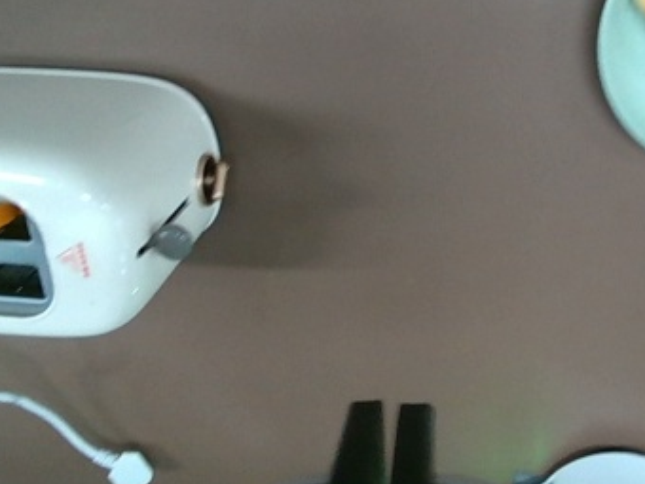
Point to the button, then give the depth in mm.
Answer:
(171,242), 477 mm

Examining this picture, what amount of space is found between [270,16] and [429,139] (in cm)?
14.6

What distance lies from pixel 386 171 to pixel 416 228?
0.179ft

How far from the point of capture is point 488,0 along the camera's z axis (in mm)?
479

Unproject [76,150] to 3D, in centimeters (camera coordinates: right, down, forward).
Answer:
(-14.3, -5.5, 45.7)

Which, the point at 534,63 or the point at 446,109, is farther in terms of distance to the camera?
the point at 446,109

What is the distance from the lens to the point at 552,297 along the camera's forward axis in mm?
586

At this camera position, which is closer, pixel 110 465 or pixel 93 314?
pixel 93 314

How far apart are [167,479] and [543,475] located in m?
0.373

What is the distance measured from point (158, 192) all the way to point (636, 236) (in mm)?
352

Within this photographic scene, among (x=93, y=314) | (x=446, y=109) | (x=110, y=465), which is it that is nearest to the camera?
(x=93, y=314)

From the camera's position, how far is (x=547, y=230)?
1.828 feet

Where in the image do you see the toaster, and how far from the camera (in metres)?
[18, 200], 0.445 metres

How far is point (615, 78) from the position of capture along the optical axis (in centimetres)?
46.7

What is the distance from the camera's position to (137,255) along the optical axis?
1.527 ft

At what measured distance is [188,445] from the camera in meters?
0.757

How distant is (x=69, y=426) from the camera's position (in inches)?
30.52

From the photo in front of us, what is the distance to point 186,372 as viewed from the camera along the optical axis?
0.710m

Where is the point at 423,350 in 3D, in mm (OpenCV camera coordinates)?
(89, 93, 641)
